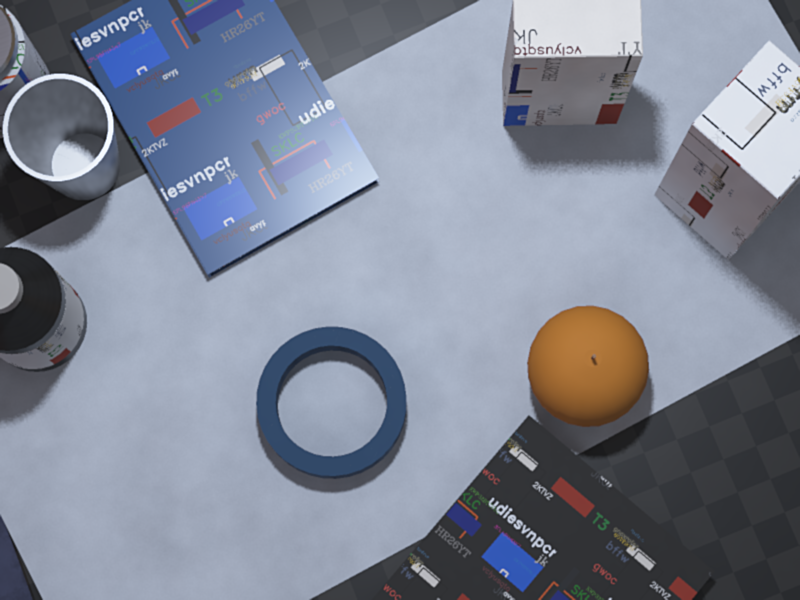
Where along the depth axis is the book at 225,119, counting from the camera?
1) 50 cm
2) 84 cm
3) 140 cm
3) 140 cm

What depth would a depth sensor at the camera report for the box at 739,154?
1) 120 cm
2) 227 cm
1) 120 cm

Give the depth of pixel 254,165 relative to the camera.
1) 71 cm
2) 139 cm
2) 139 cm

